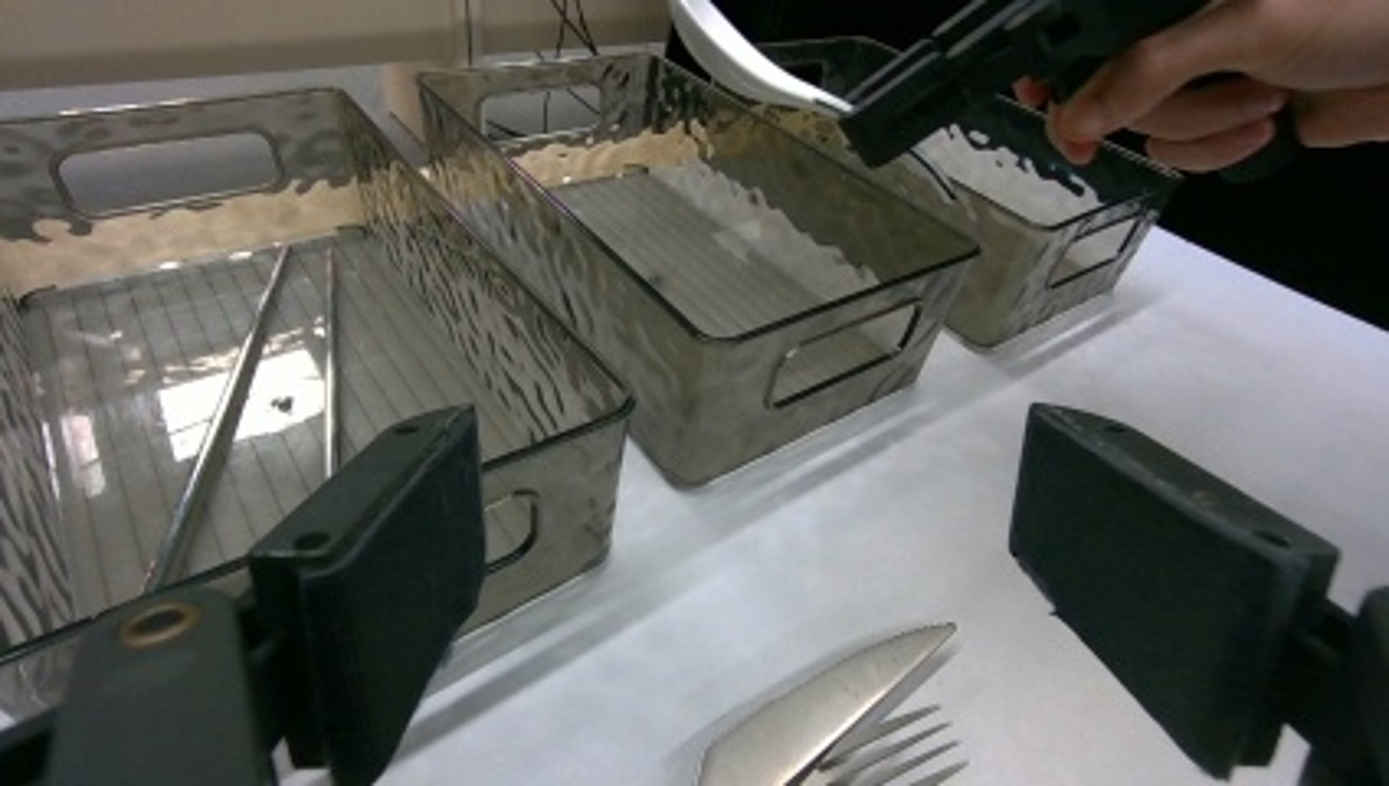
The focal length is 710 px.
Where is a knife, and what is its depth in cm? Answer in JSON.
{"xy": [820, 728], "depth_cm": 21.3}
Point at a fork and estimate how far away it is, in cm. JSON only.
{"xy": [902, 754], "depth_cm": 21.6}
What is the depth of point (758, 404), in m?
0.270
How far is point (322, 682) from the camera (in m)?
0.064
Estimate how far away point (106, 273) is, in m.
0.329
